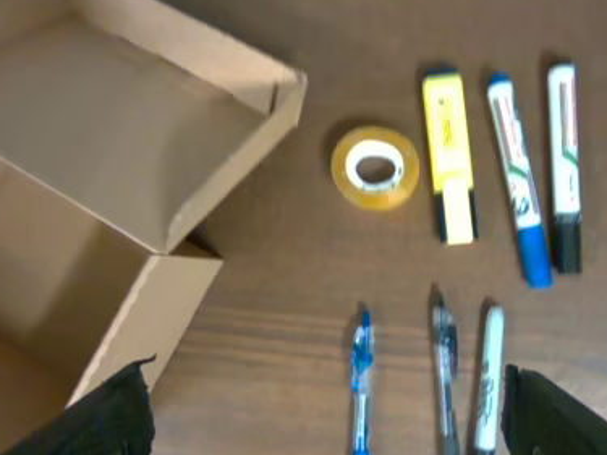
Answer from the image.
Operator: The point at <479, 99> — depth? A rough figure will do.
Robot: roughly 14 inches
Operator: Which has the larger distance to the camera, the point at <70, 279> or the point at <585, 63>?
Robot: the point at <70, 279>
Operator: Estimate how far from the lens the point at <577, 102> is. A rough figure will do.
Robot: roughly 13 inches
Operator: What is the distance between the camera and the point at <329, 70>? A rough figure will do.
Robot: roughly 14 inches
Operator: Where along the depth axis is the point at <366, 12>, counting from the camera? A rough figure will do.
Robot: roughly 14 inches
